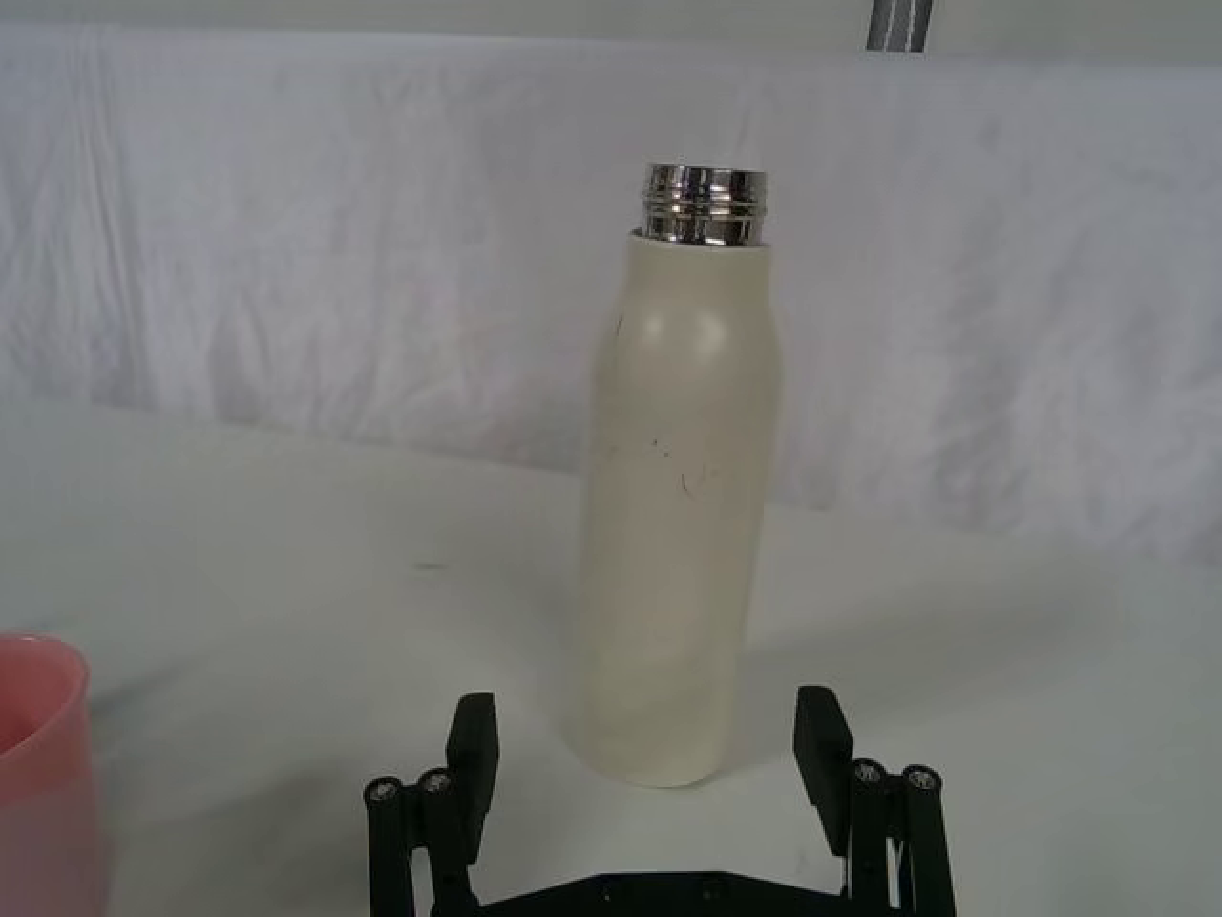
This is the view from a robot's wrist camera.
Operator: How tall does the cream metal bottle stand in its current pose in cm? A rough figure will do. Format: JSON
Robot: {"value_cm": 22}
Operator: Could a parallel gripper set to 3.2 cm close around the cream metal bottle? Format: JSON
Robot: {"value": false}
